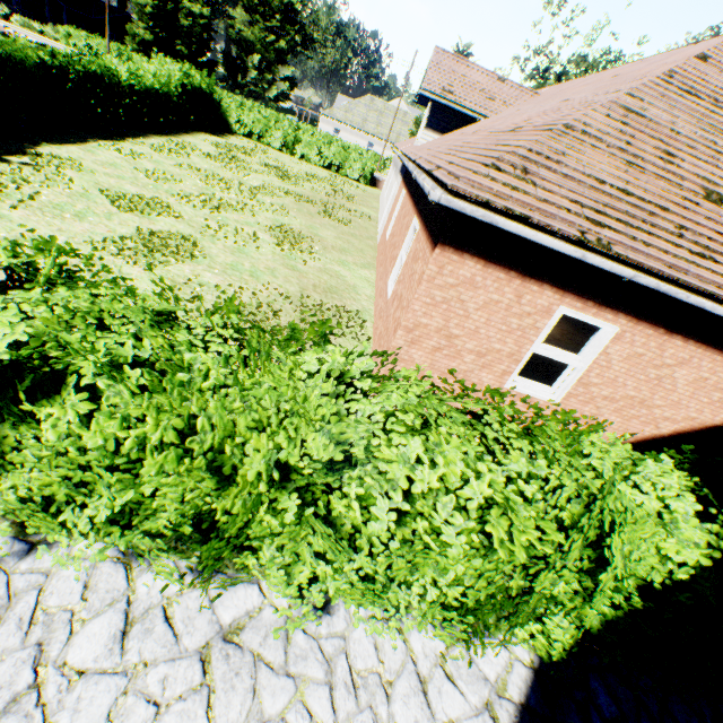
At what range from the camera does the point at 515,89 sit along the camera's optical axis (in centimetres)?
1379

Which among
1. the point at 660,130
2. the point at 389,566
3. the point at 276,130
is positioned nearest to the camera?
the point at 389,566

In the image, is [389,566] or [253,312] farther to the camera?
[253,312]

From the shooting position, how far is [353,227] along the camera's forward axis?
16328mm

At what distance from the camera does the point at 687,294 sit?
16.5 feet

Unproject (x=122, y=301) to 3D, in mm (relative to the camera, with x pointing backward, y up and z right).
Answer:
(-2988, 500, -1975)

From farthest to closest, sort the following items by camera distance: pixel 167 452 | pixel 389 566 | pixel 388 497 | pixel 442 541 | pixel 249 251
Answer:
pixel 249 251 > pixel 389 566 > pixel 442 541 > pixel 388 497 > pixel 167 452

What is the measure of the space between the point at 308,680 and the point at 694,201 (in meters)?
7.76

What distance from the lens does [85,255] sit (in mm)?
2781

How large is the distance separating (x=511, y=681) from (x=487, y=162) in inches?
231

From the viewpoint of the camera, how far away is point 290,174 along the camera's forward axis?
2200 centimetres

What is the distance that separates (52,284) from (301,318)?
4.97 m

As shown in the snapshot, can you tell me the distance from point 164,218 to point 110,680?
10049mm

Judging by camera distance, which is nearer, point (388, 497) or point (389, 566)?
point (388, 497)

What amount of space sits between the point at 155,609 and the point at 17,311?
2508 millimetres

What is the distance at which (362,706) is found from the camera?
2895mm

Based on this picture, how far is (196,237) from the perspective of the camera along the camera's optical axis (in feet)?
30.8

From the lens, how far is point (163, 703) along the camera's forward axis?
2545mm

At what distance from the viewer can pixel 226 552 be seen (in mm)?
2715

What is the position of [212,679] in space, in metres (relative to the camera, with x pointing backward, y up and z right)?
(-2.73, -2.40, -1.12)

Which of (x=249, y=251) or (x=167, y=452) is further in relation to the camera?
(x=249, y=251)

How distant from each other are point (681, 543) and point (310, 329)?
315cm

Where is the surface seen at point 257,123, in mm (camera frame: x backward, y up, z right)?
(-27906, 18357, -8067)
